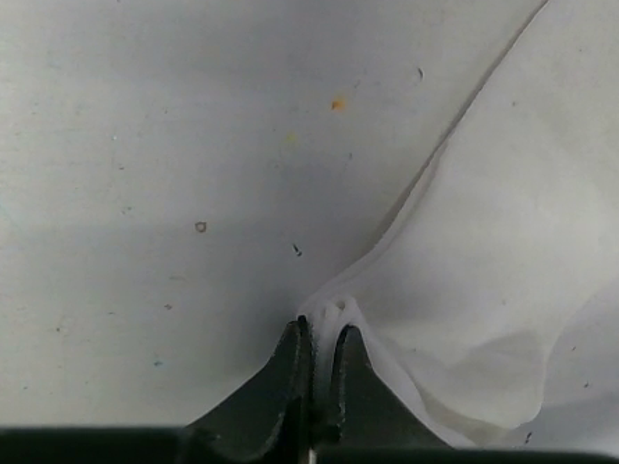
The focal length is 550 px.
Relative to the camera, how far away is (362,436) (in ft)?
0.239

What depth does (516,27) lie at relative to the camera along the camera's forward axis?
136 millimetres

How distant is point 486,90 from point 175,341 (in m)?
0.104

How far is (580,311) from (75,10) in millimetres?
183

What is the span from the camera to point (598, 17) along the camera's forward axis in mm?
142

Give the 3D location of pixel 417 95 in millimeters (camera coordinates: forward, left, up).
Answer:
(135, -27, 34)

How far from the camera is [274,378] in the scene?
0.329 feet

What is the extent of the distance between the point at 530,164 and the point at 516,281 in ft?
0.131

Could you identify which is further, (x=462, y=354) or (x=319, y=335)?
(x=462, y=354)

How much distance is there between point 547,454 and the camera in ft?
0.103

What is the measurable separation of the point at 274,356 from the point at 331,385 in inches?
0.80

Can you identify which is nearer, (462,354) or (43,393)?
(43,393)

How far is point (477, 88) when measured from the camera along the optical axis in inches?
5.51

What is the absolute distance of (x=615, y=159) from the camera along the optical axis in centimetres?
16.6

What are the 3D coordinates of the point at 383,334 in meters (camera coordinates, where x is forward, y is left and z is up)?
(0.167, -0.023, -0.032)

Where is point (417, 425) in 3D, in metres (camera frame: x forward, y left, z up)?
(0.079, -0.016, -0.029)

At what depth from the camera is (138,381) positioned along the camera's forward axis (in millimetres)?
144

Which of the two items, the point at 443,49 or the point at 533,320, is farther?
the point at 533,320

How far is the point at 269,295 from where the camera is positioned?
14.6 centimetres

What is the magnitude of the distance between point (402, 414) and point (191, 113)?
0.077 metres

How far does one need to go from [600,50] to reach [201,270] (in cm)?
12.3
